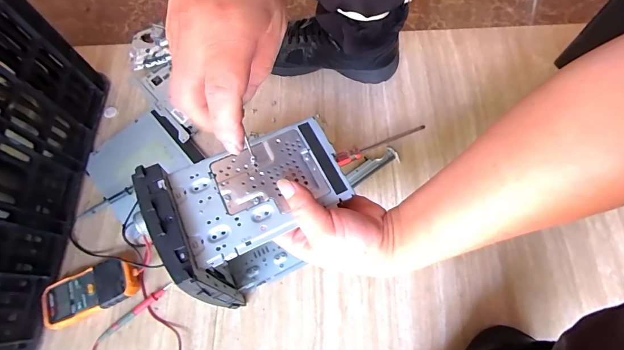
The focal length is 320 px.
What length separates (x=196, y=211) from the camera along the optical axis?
28.4 centimetres

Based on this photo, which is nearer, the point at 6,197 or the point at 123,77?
the point at 6,197

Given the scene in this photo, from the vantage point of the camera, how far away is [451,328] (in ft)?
1.35

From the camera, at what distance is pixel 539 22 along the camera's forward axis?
58.6 centimetres

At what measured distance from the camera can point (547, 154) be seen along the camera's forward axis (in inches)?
7.85

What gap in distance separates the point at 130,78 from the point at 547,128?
0.63 m

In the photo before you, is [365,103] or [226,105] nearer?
[226,105]

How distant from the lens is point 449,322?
1.362ft

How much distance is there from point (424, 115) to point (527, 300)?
0.30 meters

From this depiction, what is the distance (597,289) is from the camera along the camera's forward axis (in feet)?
1.36

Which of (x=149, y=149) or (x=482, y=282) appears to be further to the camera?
(x=149, y=149)

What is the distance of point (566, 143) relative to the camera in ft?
0.64

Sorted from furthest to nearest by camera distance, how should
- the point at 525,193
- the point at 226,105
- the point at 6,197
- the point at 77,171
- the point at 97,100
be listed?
the point at 97,100 → the point at 77,171 → the point at 6,197 → the point at 525,193 → the point at 226,105

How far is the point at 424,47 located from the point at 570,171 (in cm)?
44.8

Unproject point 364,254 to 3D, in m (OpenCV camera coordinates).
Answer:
(0.042, 0.064, 0.255)

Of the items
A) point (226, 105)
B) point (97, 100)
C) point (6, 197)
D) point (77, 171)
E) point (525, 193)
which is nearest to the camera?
point (226, 105)

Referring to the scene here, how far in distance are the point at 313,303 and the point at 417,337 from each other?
0.461 ft

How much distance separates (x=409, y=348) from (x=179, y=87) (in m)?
0.40

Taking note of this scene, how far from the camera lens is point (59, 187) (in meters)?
0.50

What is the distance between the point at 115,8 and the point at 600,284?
0.96 meters

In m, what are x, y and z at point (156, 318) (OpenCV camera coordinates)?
(-0.211, 0.195, 0.437)

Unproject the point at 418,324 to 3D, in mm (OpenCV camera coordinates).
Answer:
(138, 195, 416)

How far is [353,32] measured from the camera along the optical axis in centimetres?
43.4
